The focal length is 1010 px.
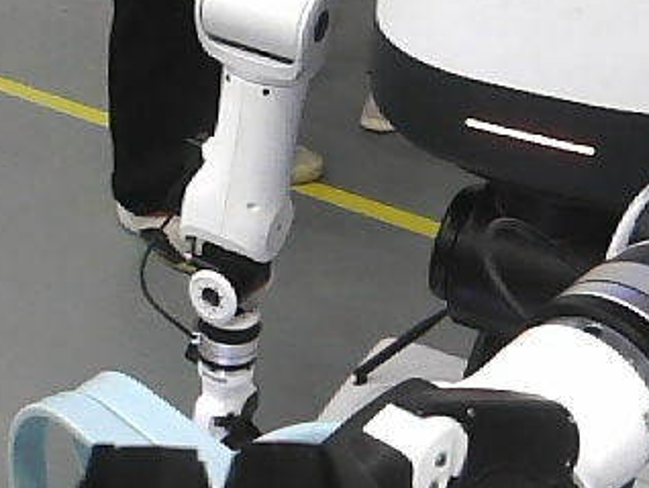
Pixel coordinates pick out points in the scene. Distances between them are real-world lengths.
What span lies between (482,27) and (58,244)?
4.605ft

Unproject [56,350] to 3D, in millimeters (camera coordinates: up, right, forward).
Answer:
(-173, -436, 1603)

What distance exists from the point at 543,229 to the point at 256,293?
0.28m

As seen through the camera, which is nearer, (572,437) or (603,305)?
(572,437)

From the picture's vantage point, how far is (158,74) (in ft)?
5.36

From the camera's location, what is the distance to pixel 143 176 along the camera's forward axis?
174.4 cm

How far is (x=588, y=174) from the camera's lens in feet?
1.97

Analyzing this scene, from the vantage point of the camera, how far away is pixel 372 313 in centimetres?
173.7

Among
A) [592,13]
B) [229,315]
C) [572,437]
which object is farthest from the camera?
[229,315]

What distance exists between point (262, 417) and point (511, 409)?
49.95 inches

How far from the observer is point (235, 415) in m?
0.95

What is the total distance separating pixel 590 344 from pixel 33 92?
2231mm

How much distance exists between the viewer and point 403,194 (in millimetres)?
2075

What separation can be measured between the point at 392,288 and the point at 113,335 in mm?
500

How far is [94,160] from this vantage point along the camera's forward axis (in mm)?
2124

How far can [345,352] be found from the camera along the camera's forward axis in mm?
1651

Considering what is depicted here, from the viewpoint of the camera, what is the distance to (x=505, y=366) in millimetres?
331

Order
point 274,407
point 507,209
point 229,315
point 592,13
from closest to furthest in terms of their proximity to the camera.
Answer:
point 592,13
point 507,209
point 229,315
point 274,407

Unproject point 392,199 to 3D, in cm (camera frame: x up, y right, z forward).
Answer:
(9.1, 13.6, 205.8)

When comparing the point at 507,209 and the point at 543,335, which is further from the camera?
the point at 507,209

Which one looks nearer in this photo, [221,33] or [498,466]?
[498,466]

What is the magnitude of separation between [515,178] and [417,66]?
0.296 ft

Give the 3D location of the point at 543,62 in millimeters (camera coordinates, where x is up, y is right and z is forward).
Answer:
(101, 121, 580)
